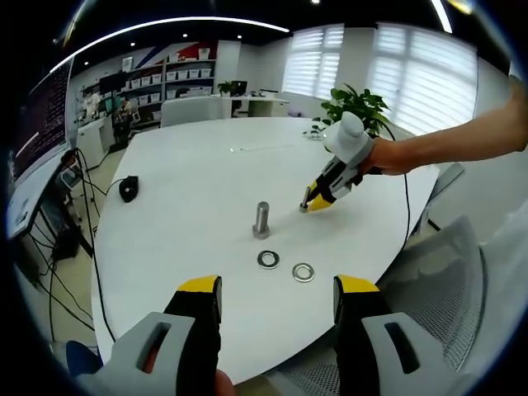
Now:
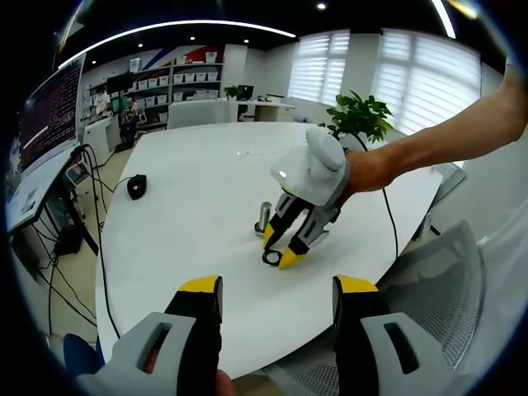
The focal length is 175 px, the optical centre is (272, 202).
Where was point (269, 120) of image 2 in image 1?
[263, 115]
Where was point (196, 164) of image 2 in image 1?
[190, 163]
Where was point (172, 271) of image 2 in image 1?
[168, 275]
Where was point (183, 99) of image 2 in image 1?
[176, 96]
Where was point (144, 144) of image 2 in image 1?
[137, 144]
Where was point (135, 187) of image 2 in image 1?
[127, 189]
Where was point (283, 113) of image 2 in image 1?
[277, 108]
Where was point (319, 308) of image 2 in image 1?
[320, 309]
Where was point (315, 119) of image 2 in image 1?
[310, 113]
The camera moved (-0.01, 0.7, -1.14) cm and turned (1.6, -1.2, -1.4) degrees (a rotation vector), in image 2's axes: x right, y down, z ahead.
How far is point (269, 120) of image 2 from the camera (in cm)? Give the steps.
Match in image 1: (263, 115)
Lens distortion: too large to triangulate
Depth ≈ 297.2 cm
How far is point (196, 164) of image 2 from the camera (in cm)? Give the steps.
Match in image 1: (190, 163)
Lens distortion: too large to triangulate
Depth ≈ 53.2 cm
